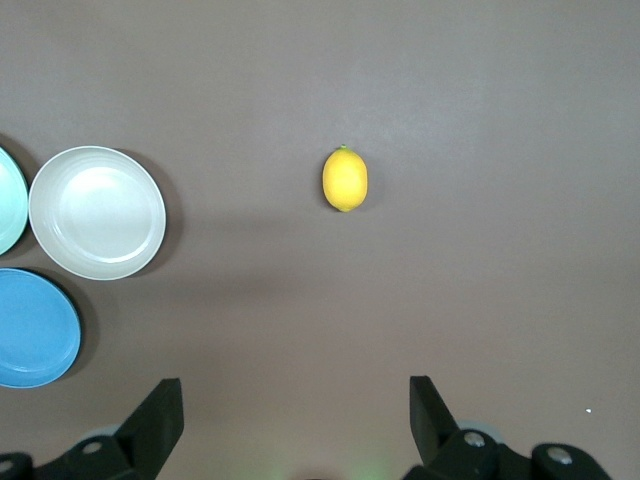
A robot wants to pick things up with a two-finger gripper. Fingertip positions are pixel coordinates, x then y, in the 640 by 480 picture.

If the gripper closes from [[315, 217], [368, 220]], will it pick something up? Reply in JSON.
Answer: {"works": false, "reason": "misses"}

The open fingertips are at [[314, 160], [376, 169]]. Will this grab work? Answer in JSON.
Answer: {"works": true}

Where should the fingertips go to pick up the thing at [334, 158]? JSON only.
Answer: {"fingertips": [[315, 179], [372, 178]]}

